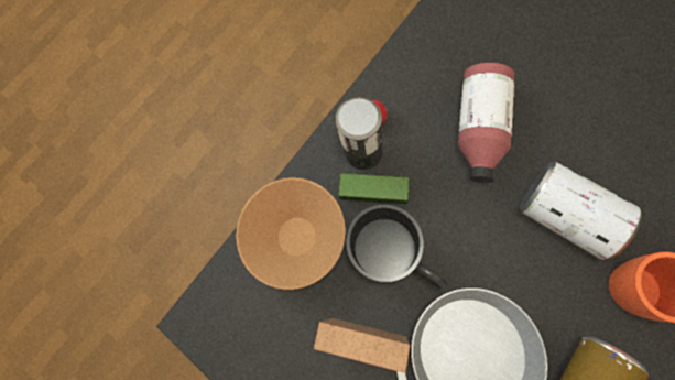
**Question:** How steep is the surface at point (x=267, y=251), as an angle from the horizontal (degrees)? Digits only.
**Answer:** 48

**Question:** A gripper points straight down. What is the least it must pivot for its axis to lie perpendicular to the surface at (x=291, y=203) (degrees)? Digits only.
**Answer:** 48

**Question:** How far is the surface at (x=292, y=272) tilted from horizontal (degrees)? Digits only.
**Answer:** 48

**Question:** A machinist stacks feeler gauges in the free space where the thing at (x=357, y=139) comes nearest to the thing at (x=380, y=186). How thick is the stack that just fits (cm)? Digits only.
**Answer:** 1.3

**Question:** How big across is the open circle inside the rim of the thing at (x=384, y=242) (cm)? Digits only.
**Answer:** 8.1

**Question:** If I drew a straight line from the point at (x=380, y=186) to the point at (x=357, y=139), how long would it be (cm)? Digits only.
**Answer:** 10.9

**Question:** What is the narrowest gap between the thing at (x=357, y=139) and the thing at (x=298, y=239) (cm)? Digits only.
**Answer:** 5.4

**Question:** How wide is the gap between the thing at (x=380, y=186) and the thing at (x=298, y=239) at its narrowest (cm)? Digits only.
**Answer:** 2.1

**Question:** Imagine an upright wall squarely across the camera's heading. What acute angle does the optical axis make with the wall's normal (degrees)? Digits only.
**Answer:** 75

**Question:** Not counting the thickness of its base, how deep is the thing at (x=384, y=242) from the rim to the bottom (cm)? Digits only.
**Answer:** 7.0

